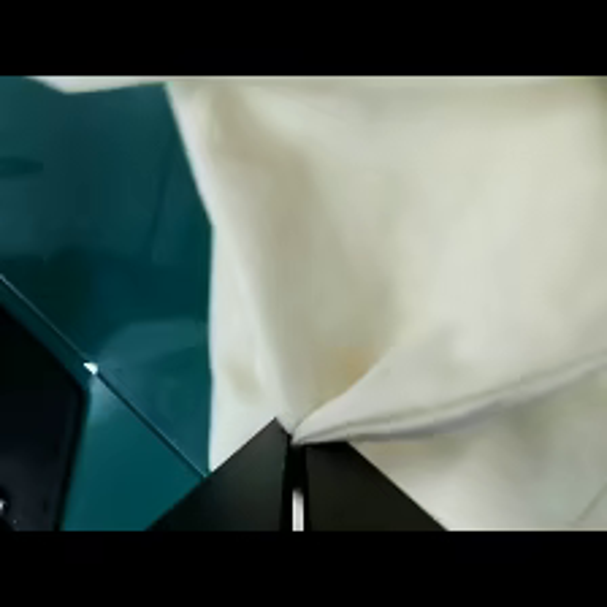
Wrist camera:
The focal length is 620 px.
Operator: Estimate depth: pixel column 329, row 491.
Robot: 12.4 centimeters
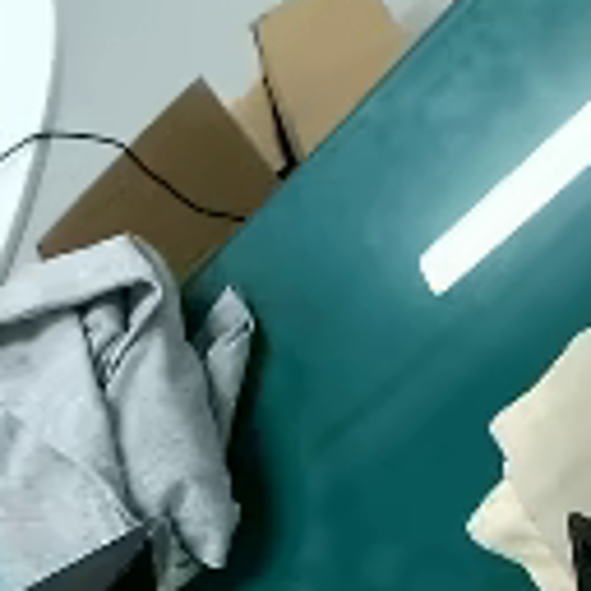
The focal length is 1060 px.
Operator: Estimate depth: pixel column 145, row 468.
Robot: 40.4 centimeters
